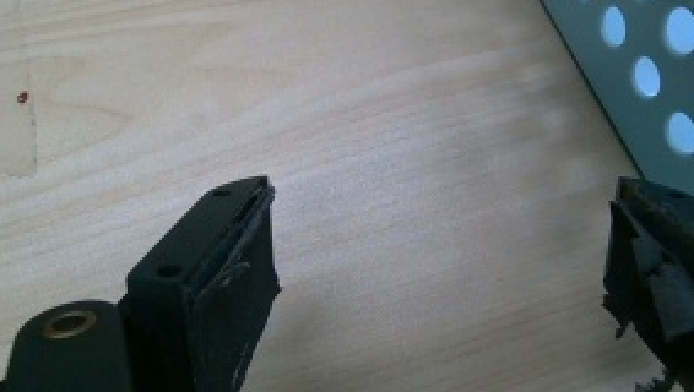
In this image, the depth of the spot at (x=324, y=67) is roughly 15.3 centimeters.
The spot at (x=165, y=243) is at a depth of 7.9 centimeters.
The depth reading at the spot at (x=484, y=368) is 11.8 centimeters.
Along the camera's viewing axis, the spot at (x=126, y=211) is 13.7 centimeters out.
